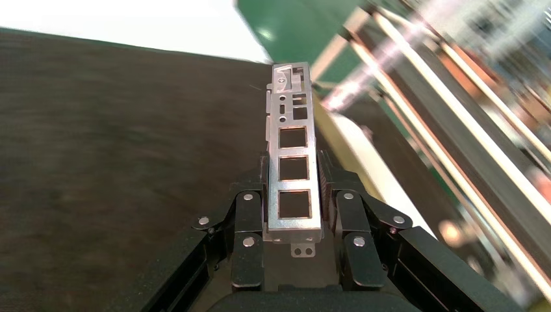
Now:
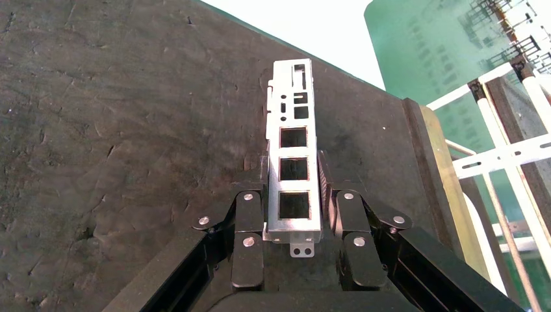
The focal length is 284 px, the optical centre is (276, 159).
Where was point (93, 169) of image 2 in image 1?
[42, 171]
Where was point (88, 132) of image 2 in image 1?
[28, 151]
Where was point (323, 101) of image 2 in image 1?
[195, 84]
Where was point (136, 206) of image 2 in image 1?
[80, 185]
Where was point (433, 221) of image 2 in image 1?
hidden
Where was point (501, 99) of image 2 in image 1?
[366, 37]
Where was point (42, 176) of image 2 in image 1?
[10, 184]
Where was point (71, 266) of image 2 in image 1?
[53, 226]
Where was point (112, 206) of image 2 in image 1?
[64, 189]
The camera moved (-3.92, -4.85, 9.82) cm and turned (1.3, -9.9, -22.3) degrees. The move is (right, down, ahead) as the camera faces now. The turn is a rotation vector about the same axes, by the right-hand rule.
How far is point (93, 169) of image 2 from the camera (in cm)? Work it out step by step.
In image 1: (42, 171)
Lens distortion: small
With the camera's turn undone = (42, 171) rotated by (-1.3, 9.9, 22.3) degrees = (124, 105)
Parallax in y = 105 - 169 = -64 px
Pixels from centre = 105 - 159 = -54 px
Depth = (focal length * move down - pixels from centre * move ahead) / parallax = (284 * (-4.85) - (-54) * 9.82) / (-64) = (-1377.4 - (-530.28)) / (-64) = -847.12 / (-64) = 13.2 cm
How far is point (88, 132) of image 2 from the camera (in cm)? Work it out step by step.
In image 1: (28, 151)
Lens distortion: small
With the camera's turn undone = (28, 151) rotated by (-1.3, 9.9, 22.3) degrees = (121, 84)
Parallax in y = 84 - 132 = -48 px
Pixels from centre = 84 - 159 = -75 px
Depth = (focal length * move down - pixels from centre * move ahead) / parallax = (284 * (-4.85) - (-75) * 9.82) / (-48) = (-1377.4 - (-736.5)) / (-48) = -640.9 / (-48) = 13.4 cm
